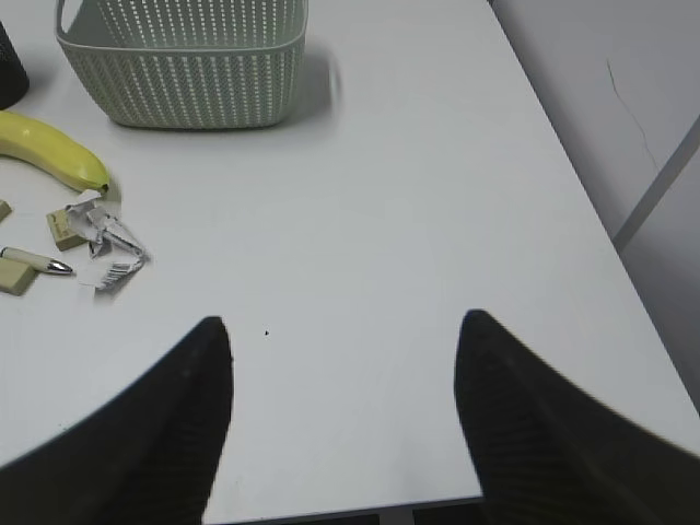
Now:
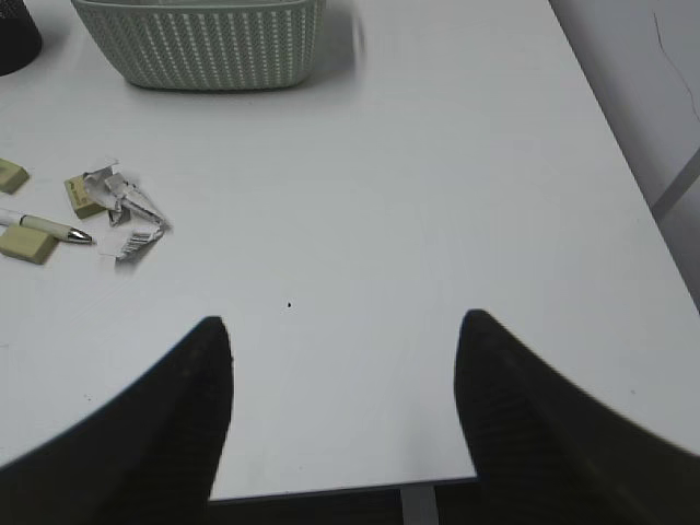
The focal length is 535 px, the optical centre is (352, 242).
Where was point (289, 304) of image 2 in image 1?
[266, 332]
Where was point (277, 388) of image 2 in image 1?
[253, 415]
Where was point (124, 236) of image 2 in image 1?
[104, 267]
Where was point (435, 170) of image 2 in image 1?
[408, 203]
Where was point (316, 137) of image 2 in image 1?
[294, 173]
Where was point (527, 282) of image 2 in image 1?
[497, 309]
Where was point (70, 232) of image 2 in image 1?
[50, 263]
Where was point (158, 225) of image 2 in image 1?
[137, 257]
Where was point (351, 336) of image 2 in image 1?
[327, 362]
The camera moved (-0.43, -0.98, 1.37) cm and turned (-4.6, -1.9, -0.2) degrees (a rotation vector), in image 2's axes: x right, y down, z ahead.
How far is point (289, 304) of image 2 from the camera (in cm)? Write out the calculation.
Match in image 1: (266, 332)
Lens distortion: small
Corrected for the turn = (266, 332) rotated by (4.6, 1.9, 0.2) degrees = (285, 288)
Parallax in y = 288 - 304 = -16 px
Pixels from centre = 288 - 242 = 46 px
Depth = (focal length × move down - pixels from centre × move ahead) / parallax = (535 × (-0.98) - 46 × 1.37) / (-16) = (-524.3 - 63.02) / (-16) = -587.32 / (-16) = 36.7 cm
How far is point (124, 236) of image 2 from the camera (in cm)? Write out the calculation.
Match in image 1: (104, 267)
Lens distortion: small
Corrected for the turn = (104, 267) rotated by (4.6, 1.9, 0.2) degrees = (125, 223)
Parallax in y = 223 - 236 = -13 px
Pixels from centre = 223 - 242 = -19 px
Depth = (focal length × move down - pixels from centre × move ahead) / parallax = (535 × (-0.98) - (-19) × 1.37) / (-13) = (-524.3 - (-26.03)) / (-13) = -498.27 / (-13) = 38.3 cm
